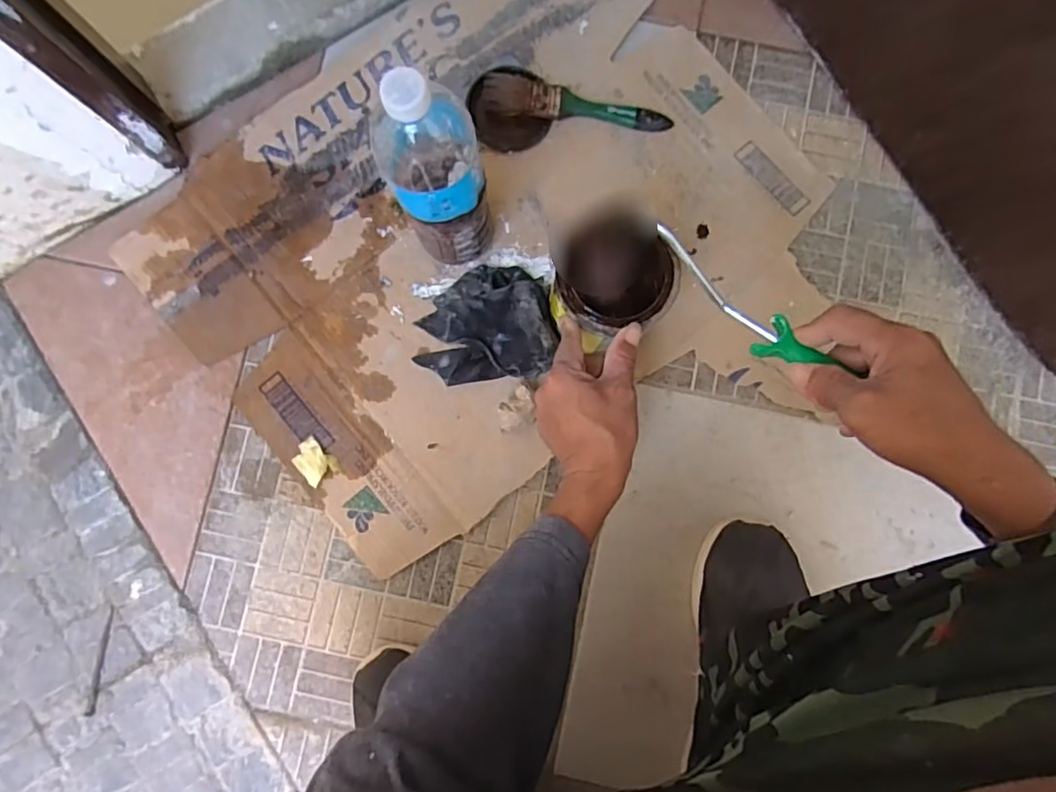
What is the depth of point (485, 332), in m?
0.575
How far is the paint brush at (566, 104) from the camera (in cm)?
62.1
